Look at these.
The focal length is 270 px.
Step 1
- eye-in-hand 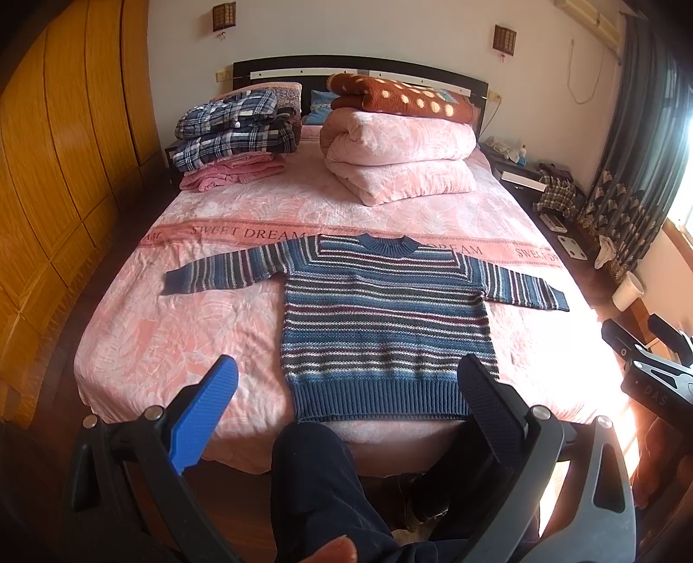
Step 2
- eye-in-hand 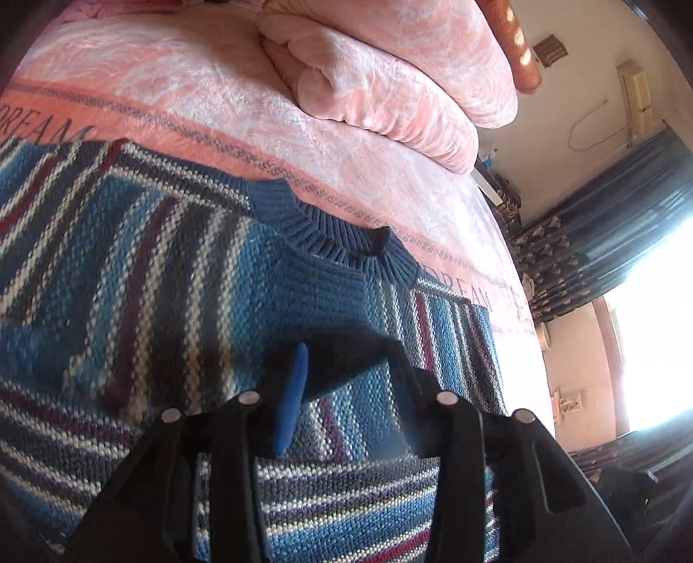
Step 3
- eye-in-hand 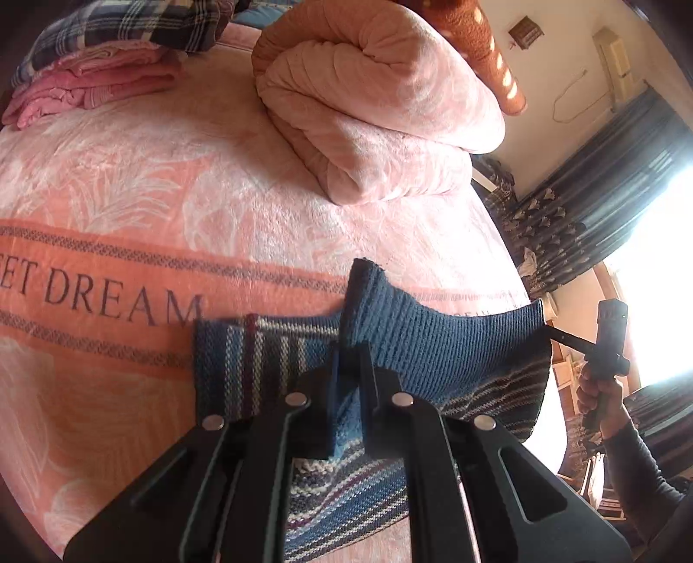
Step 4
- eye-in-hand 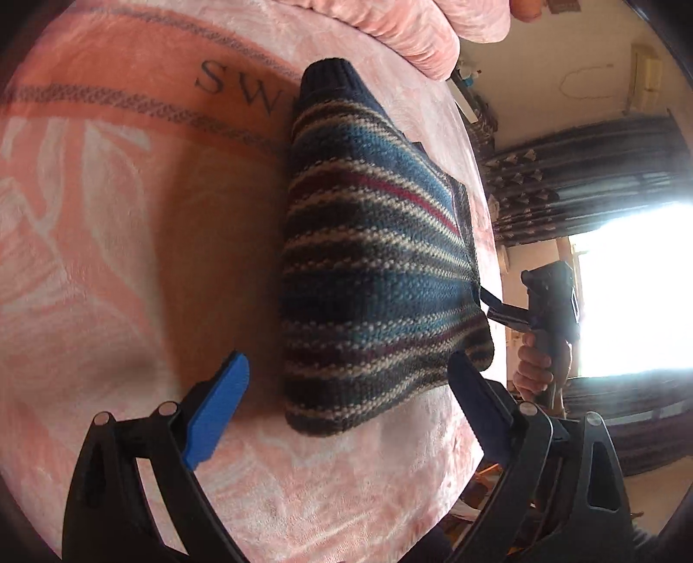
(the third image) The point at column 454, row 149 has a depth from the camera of 56.0 cm.
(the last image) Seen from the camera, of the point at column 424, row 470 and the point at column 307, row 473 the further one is the point at column 424, row 470.
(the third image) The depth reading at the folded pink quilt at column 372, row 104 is 31.3 cm.
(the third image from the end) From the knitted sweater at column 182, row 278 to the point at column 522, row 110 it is 217.5 cm.
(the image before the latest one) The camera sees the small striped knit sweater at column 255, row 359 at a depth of 23.2 cm.
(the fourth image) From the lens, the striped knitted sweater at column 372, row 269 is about 11.9 cm away.
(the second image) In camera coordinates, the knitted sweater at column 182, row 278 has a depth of 12.1 cm.
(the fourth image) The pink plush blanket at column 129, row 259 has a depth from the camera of 8.9 cm.
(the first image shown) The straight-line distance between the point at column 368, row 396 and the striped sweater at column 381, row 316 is 19.6 cm.
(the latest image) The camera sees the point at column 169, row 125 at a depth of 10.4 cm.
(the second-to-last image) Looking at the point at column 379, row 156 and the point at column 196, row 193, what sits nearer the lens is the point at column 196, row 193.
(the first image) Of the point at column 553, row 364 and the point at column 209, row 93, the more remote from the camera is the point at column 209, row 93.
